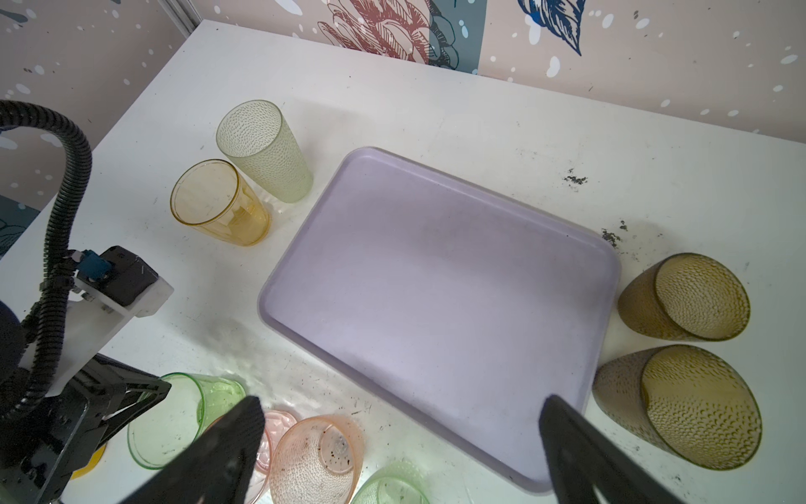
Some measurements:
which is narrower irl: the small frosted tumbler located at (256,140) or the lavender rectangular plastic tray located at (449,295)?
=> the small frosted tumbler
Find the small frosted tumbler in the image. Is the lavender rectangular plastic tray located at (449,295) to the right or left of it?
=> right
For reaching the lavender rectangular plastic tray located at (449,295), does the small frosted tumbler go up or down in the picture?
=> down
